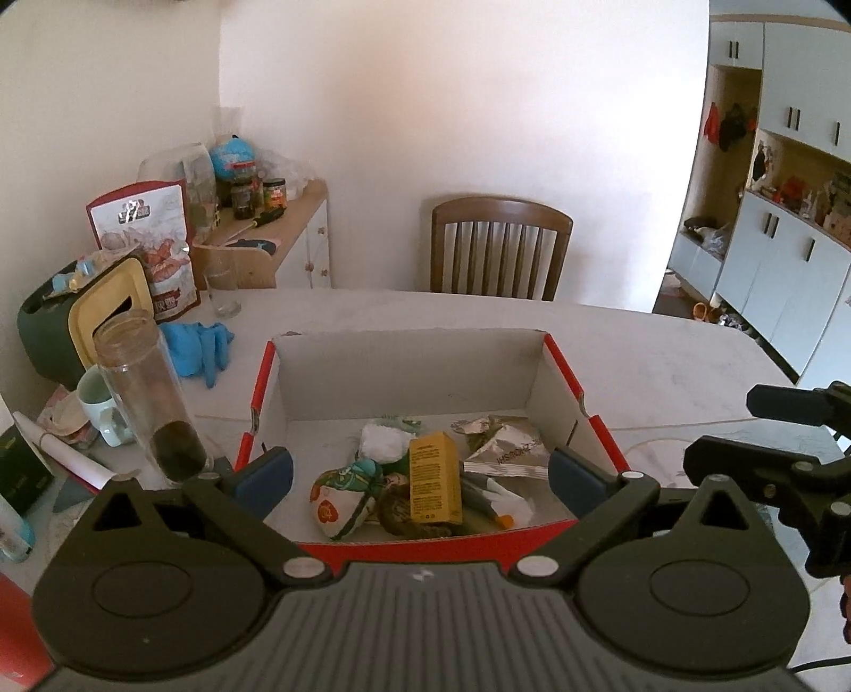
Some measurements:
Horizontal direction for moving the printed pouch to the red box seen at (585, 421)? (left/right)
right
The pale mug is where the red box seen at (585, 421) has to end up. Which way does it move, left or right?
left
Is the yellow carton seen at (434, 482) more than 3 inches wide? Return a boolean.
false
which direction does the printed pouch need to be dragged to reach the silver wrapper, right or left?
right
